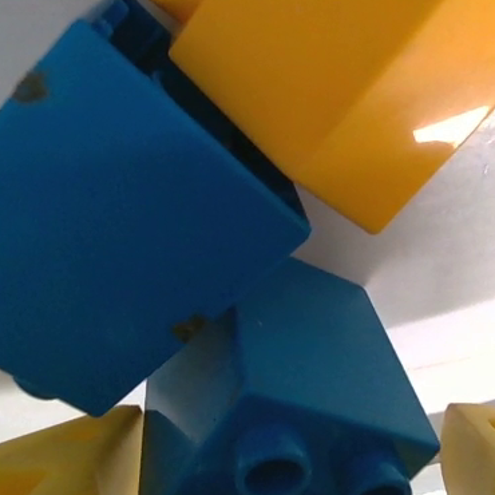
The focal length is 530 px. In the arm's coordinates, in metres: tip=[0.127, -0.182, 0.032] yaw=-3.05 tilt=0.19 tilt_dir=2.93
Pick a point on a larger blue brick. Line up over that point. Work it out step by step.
Larger blue brick: at (86, 252)
Spot straight below the gripper: (294, 431)
Offset right in the image ≈ -0.025 m
Offset up in the image ≈ 0.048 m
Image right, in the arm's axes = (cos(yaw), sin(yaw)) = (cos(-3.05), sin(-3.05)) = (-0.996, -0.091)
Image up, in the arm's axes = (-sin(yaw), cos(yaw)) = (0.091, -0.996)
Move = offset right * image right + offset up * image up = -0.025 * (-0.996, -0.091) + 0.048 * (0.091, -0.996) = (0.029, -0.046) m
Target = tip + move = (0.127, -0.182) + (0.029, -0.046) = (0.156, -0.228) m
Length of the move = sqrt(0.029^2 + (-0.046)^2) = 0.054 m
Lined up to begin with (within 0.02 m)? 0.054 >= 0.02, so no
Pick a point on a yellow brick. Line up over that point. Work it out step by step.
Yellow brick: at (372, 50)
Spot straight below the gripper: (294, 431)
Offset right in the image ≈ 0.005 m
Offset up in the image ≈ 0.068 m
Image right, in the arm's axes = (cos(yaw), sin(yaw)) = (cos(-3.05), sin(-3.05)) = (-0.996, -0.091)
Image up, in the arm's axes = (-sin(yaw), cos(yaw)) = (0.091, -0.996)
Move = offset right * image right + offset up * image up = 0.005 * (-0.996, -0.091) + 0.068 * (0.091, -0.996) = (0.001, -0.068) m
Target = tip + move = (0.127, -0.182) + (0.001, -0.068) = (0.128, -0.250) m
Length of the move = sqrt(0.001^2 + (-0.068)^2) = 0.068 m
Lined up to begin with (within 0.02 m)? 0.068 >= 0.02, so no
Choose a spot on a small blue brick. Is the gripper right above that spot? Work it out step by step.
Small blue brick: at (273, 377)
Spot straight below the gripper: (294, 431)
Offset right in the image ≈ -0.006 m
Offset up in the image ≈ 0.031 m
Image right, in the arm's axes = (cos(yaw), sin(yaw)) = (cos(-3.05), sin(-3.05)) = (-0.996, -0.091)
Image up, in the arm's axes = (-sin(yaw), cos(yaw)) = (0.091, -0.996)
Move = offset right * image right + offset up * image up = -0.006 * (-0.996, -0.091) + 0.031 * (0.091, -0.996) = (0.009, -0.030) m
Target = tip + move = (0.127, -0.182) + (0.009, -0.030) = (0.136, -0.212) m
Length of the move = sqrt(0.009^2 + (-0.030)^2) = 0.031 m
Lined up (within 0.02 m)? 0.031 >= 0.02, so no
